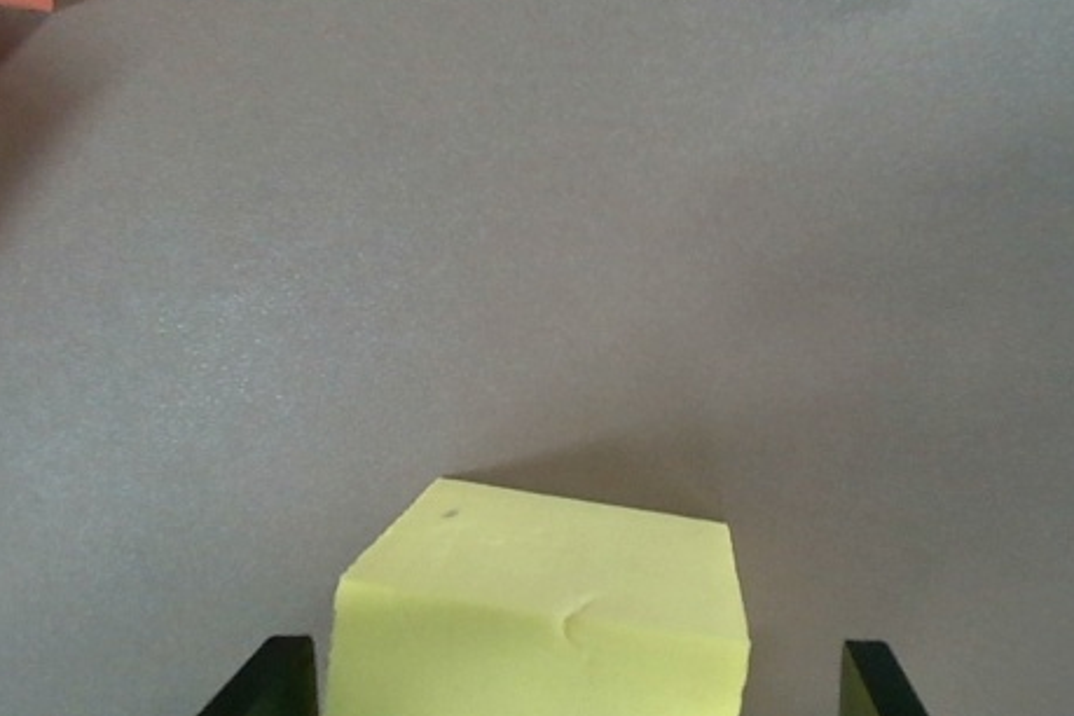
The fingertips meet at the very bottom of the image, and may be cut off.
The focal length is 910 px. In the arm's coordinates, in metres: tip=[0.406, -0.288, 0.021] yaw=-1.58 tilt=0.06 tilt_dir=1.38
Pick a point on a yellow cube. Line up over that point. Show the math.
Yellow cube: at (534, 703)
Spot straight below the gripper: (577, 692)
Gap right in the image ≈ -0.002 m
Gap up in the image ≈ 0.013 m
Image right, in the arm's axes = (cos(yaw), sin(yaw)) = (cos(-1.58), sin(-1.58)) = (-0.009, -1.000)
Image up, in the arm's axes = (-sin(yaw), cos(yaw)) = (1.000, -0.009)
Move = gap right × image right + gap up × image up = -0.002 × (-0.009, -1.000) + 0.013 × (1.000, -0.009) = (0.013, 0.002) m
Target = tip + move = (0.406, -0.288) + (0.013, 0.002) = (0.419, -0.286) m
Distance to move = √(0.013² + 0.002²) = 0.013 m
Lined up to begin with (within 0.02 m)? 0.013 < 0.02, so yes
